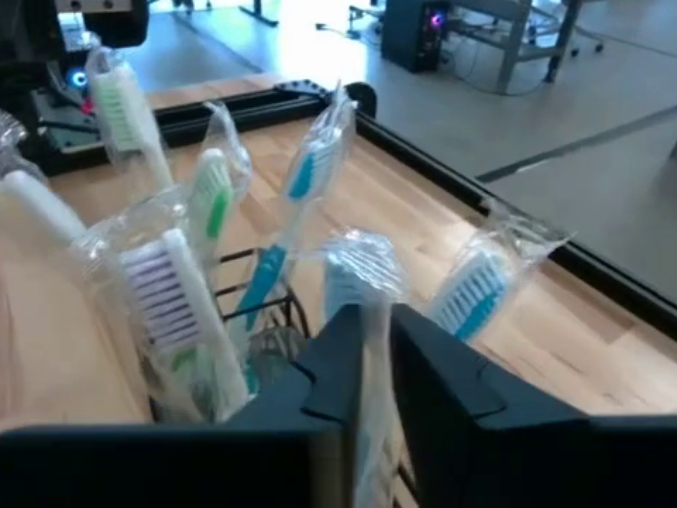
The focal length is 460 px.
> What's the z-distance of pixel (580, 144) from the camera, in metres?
Roughly 2.506 metres.
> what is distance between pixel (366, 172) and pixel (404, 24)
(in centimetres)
It's about 297.4 centimetres.
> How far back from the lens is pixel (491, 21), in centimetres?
Looks like 313.2 centimetres.
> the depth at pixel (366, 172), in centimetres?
Roughly 51.3 centimetres.
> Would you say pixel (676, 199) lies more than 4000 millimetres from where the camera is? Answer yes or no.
no
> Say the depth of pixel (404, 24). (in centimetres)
I'd estimate 307.3 centimetres.
